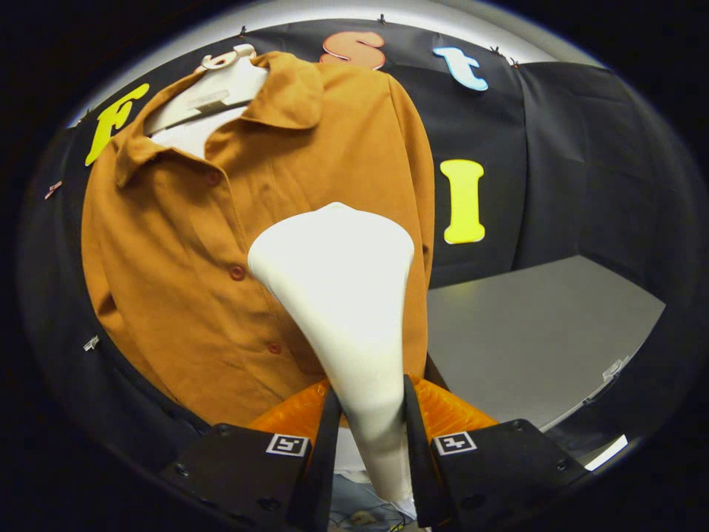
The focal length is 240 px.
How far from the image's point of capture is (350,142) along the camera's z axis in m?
0.187

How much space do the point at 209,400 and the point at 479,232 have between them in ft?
2.962

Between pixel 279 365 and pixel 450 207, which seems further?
pixel 450 207

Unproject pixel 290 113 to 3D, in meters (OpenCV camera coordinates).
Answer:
(-0.055, -0.142, 0.154)

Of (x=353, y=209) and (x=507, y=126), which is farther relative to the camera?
(x=507, y=126)

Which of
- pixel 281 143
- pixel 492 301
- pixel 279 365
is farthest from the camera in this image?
pixel 492 301

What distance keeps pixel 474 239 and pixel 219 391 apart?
85.9 cm

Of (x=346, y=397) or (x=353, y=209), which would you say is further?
(x=353, y=209)

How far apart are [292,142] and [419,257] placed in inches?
6.71

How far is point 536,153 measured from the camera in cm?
64.2

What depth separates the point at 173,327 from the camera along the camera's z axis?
0.195 metres

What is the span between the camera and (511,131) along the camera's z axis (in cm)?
62.5

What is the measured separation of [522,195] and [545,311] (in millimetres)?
703

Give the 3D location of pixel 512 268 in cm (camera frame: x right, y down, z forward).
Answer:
(68.6, 0.5, 89.3)

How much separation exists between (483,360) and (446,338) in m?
0.060

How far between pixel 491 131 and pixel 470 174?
22.4 centimetres

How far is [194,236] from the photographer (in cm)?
17.9

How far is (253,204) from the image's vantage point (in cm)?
18.5

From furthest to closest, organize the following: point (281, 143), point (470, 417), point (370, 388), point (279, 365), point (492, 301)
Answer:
point (492, 301)
point (279, 365)
point (281, 143)
point (370, 388)
point (470, 417)

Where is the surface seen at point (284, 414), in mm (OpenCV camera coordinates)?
(-34, 76, 87)

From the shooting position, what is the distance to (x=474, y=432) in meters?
0.058

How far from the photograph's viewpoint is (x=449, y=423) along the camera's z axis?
74mm

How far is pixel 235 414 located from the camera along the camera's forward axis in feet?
0.760
